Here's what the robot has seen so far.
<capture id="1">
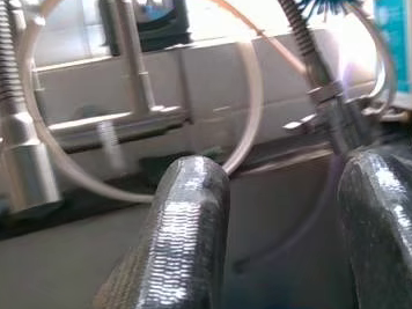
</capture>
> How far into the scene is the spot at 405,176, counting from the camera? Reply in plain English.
It's 82 mm away.
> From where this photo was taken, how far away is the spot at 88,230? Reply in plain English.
That's 442 mm.
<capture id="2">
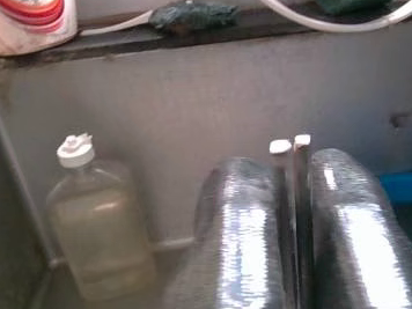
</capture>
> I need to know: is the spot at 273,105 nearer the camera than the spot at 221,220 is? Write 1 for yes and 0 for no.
0
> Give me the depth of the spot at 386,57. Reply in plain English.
Close to 412 mm.
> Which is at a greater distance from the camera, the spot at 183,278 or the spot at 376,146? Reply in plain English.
The spot at 376,146 is more distant.
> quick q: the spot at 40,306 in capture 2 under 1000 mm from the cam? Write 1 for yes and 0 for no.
1
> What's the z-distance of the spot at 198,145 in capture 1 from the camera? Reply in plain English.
490 mm, roughly.
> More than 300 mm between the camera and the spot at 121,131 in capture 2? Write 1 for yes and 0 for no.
1
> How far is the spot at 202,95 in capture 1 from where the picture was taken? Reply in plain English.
478 mm or so.
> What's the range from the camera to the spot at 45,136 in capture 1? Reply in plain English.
415 mm from the camera.
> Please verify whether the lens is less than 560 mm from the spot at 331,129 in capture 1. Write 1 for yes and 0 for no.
1
